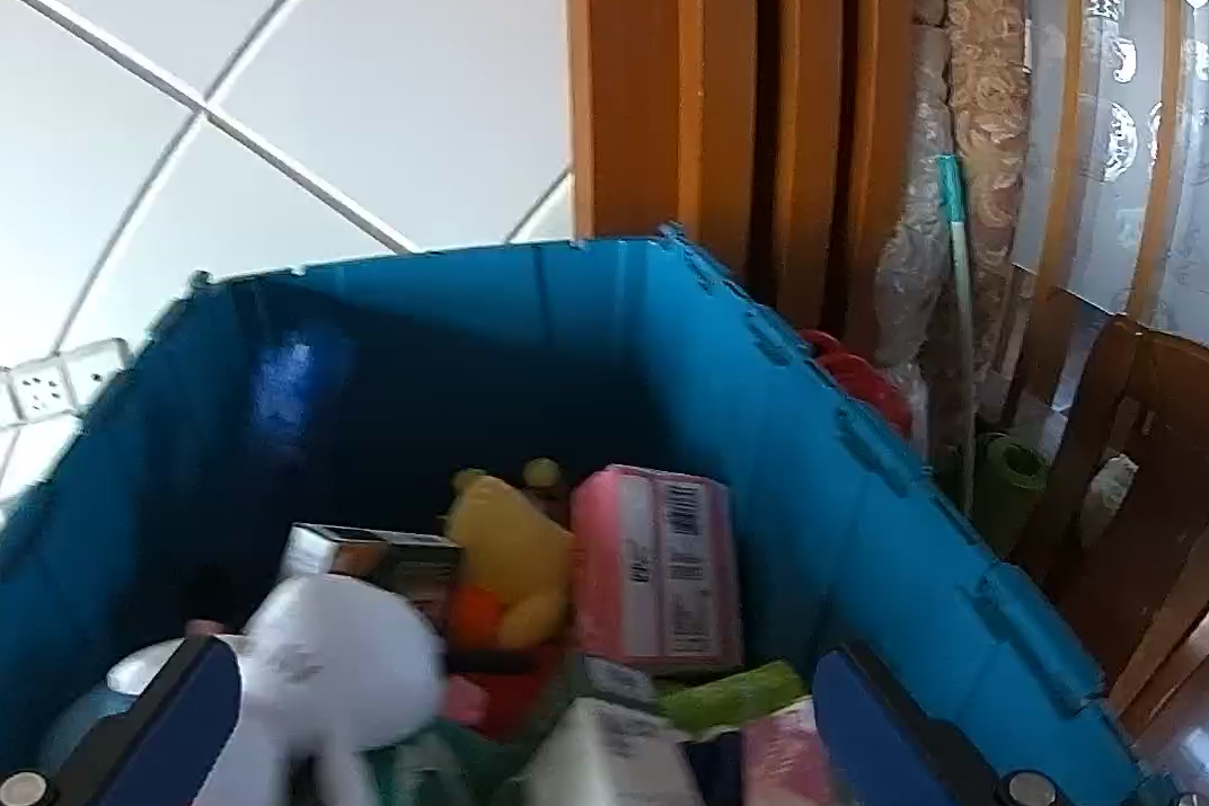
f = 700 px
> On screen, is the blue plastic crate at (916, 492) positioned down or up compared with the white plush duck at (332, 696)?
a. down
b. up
b. up
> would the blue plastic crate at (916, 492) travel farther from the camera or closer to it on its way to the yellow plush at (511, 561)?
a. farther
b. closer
a. farther
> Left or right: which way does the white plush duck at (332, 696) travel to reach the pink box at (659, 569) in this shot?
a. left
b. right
b. right
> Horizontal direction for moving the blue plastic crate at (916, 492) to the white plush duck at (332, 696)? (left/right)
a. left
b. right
a. left
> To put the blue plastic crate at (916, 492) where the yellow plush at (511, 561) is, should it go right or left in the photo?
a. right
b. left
b. left
